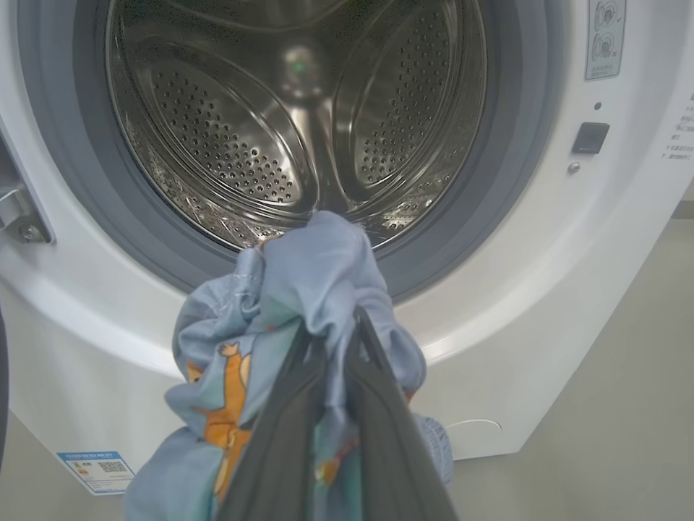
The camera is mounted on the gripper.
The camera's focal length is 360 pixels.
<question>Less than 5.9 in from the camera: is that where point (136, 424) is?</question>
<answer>No.</answer>
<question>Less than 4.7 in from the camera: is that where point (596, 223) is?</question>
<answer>No.</answer>
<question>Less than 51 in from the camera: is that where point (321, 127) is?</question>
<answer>Yes.</answer>
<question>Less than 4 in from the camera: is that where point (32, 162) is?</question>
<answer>No.</answer>
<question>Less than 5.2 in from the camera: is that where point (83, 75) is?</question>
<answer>No.</answer>
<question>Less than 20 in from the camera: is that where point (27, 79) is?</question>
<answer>Yes.</answer>
